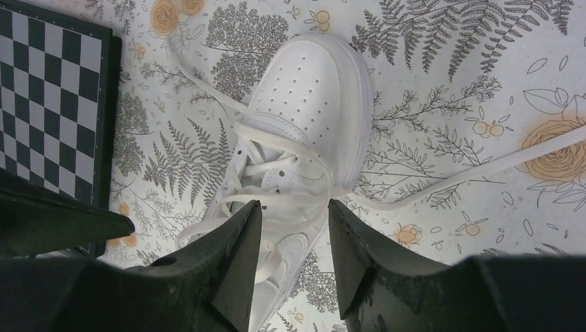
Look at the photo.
### Are the gripper and the all-white low-top sneaker @ (302, 129) aligned to within 1 inch?
Yes.

### Along the direction of approach, how far does the all-white low-top sneaker @ (302, 129) lie ahead of the tips? Roughly is fine. Spell it out.
Three inches.

